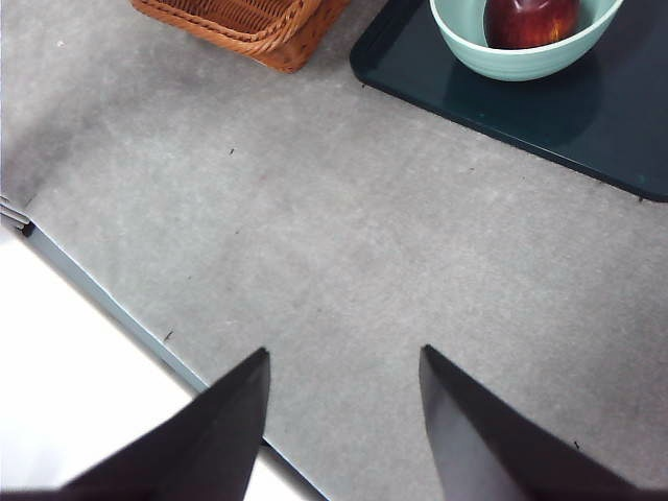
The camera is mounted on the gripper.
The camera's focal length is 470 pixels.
<question>Someone sees this photo reflected in a mirror. Which half, left or right, should they look at to find the part of the bowl @ <460, 21>?</question>
<answer>left</answer>
<question>Cropping away the half of the image without the part of the dark tray @ <595, 117>, which half would be kept, left or right?</question>
<answer>right</answer>
